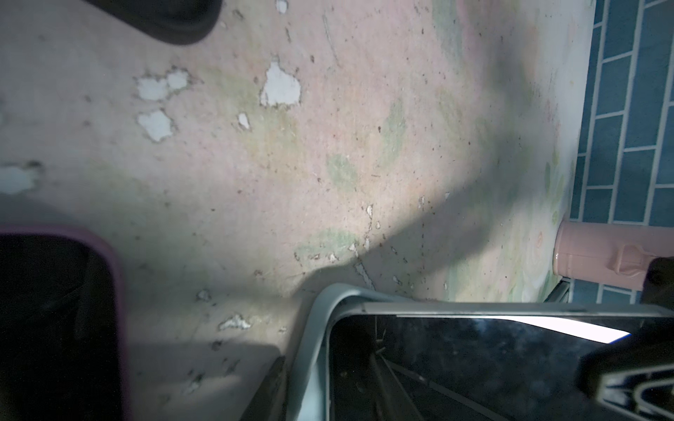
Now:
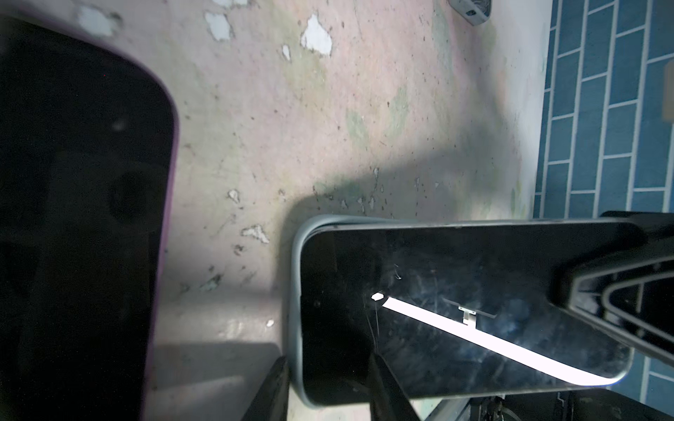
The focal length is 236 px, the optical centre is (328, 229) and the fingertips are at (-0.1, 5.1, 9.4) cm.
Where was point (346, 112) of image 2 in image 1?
[326, 158]
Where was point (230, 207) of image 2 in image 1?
[202, 308]
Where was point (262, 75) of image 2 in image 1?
[218, 159]
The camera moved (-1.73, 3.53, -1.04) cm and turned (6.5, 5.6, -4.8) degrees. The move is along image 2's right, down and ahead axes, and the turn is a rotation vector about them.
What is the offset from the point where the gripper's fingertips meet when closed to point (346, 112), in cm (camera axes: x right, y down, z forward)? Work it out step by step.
In image 1: (326, 158)
Lens distortion: small
Without the rotation = (326, 158) rotated by (-6.5, -5.6, 4.8) degrees = (308, 185)
Disparity in y = 185 - 112 = 73 px
Pixels from centre = 185 - 229 = -44 px
Depth = (focal length * move down - pixels from centre * move ahead) / disparity = (236 * 3.53 - (-44) * (-1.04)) / 73 = (833.08 - 45.76) / 73 = 787.32 / 73 = 10.8 cm
Right of the camera ≈ 0.8 cm
Down from the camera ≈ -5.0 cm
Offset = (right, down, depth) - fingertips = (0.8, -5.0, 10.8) - (-0.1, 5.1, 9.4) = (0.9, -10.1, 1.4) cm
If I closed now, would that point be between the fingertips? no
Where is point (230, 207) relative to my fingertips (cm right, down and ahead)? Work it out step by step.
In image 1: (202, 308)
Lens distortion: small
Without the rotation = (202, 308) rotated by (-6.5, -5.6, 4.8) degrees = (156, 332)
Disparity in y = 332 - 207 = 125 px
Pixels from centre = 332 - 229 = 103 px
Depth = (focal length * move down - pixels from centre * move ahead) / disparity = (236 * 3.53 - 103 * (-1.04)) / 125 = (833.08 - (-107.12)) / 125 = 940.2 / 125 = 7.5 cm
Right of the camera = (x - centre x) * depth / focal length = (230 - 328) * 7.5 / 236 = -3.1 cm
Down from the camera = (y - centre y) * depth / focal length = (207 - 229) * 7.5 / 236 = -0.7 cm
Offset = (right, down, depth) - fingertips = (-3.1, -0.7, 7.5) - (-0.1, 5.1, 9.4) = (-3.0, -5.8, -1.9) cm
If I closed now, would that point be between the fingertips? no
